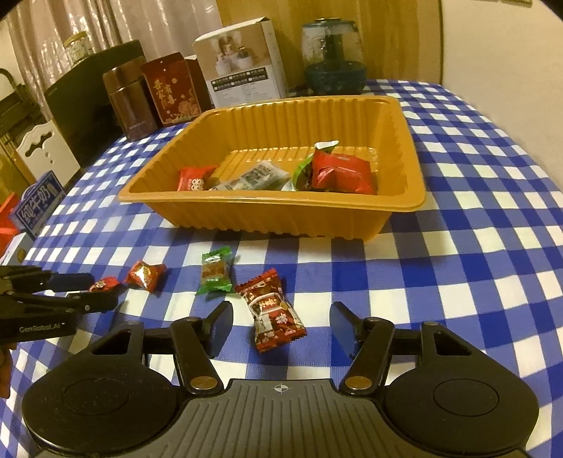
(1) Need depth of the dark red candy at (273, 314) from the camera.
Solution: 171 millimetres or so.
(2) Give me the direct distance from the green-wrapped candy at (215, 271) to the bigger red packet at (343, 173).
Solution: Looks like 144 millimetres.
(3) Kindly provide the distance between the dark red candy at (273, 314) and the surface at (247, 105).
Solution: Roughly 281 millimetres.
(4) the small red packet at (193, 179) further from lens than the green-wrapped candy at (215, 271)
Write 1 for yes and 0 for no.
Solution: 1
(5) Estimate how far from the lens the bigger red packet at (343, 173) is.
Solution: 236 millimetres, roughly.
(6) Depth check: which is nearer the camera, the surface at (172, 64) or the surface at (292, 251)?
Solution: the surface at (292, 251)
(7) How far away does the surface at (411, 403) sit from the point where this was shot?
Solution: Roughly 46 millimetres.
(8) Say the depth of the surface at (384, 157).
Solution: Somewhere near 254 millimetres.
